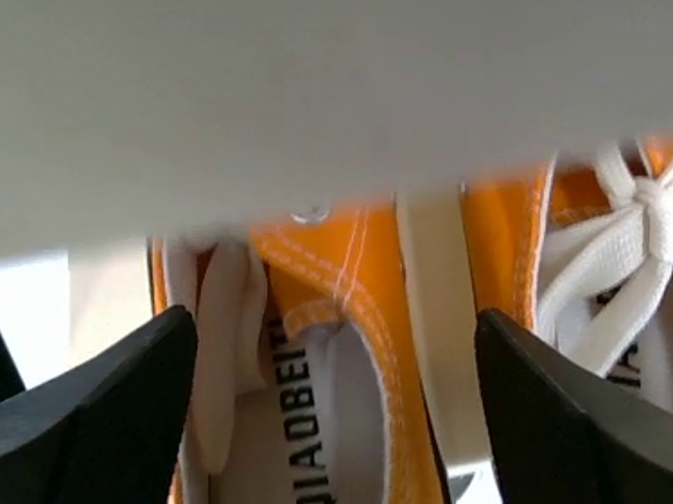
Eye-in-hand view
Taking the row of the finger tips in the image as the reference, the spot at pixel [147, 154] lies above it.
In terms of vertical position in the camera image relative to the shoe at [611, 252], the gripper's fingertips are further down.
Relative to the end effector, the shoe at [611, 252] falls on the right.
